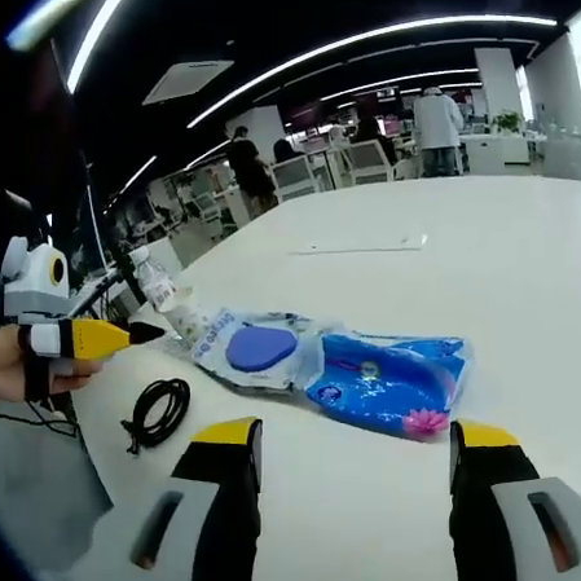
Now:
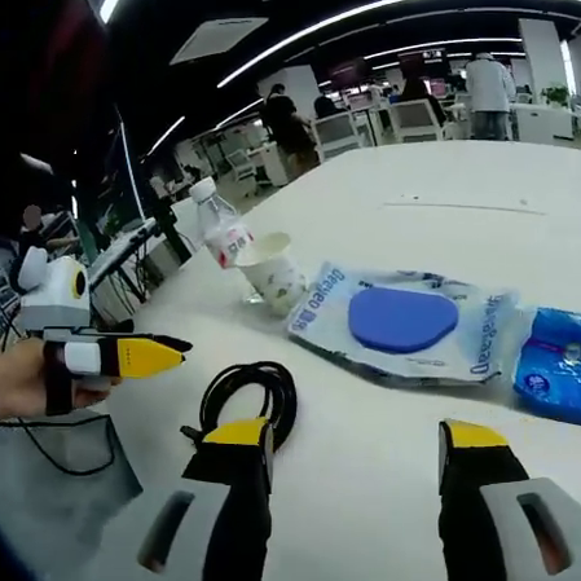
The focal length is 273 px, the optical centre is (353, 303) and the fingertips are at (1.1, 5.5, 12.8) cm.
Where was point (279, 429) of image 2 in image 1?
[168, 428]
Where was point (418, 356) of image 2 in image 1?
[260, 373]
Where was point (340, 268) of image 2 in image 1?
[232, 312]
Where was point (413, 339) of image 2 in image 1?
[259, 361]
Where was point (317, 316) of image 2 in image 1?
[211, 347]
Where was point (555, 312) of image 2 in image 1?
[346, 337]
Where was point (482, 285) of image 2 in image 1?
[319, 320]
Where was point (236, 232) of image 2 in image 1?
[162, 286]
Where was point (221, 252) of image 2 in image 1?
[153, 301]
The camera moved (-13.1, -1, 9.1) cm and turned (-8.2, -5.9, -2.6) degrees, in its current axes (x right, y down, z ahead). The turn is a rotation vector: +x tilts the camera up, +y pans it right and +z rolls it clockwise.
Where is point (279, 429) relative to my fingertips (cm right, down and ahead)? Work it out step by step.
Match in image 1: (168, 428)
Lens distortion: too large to triangulate
Depth ≈ 19.6 cm
Right of the camera ≈ -5.9 cm
Down from the camera ≈ 10.1 cm
Offset = (right, down, depth) - fingertips = (-5.9, 10.1, 19.6) - (1.1, 5.5, 12.8) = (-7.0, 4.6, 6.8) cm
Between the fingers? no
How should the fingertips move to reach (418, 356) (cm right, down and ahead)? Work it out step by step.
Match in image 1: (260, 373)
Lens distortion: too large to triangulate
Depth ≈ 21.7 cm
Right of the camera ≈ 5.4 cm
Down from the camera ≈ 4.4 cm
Offset = (right, down, depth) - fingertips = (5.4, 4.4, 21.7) - (1.1, 5.5, 12.8) = (4.3, -1.1, 8.9) cm
Between the fingers? no
